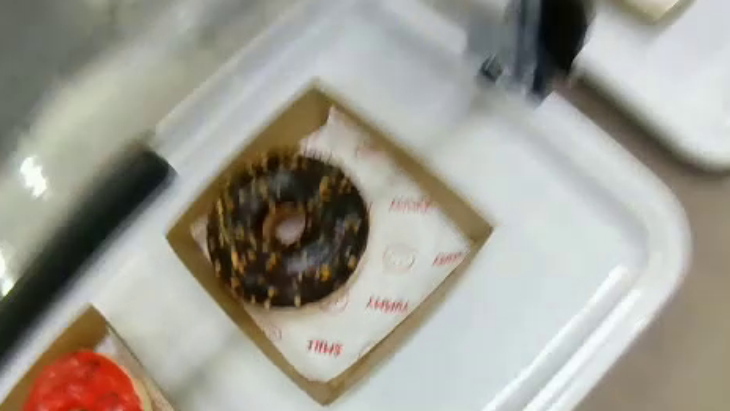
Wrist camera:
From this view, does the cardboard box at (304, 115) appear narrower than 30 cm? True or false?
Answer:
true
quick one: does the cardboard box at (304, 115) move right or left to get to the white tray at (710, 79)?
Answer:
right
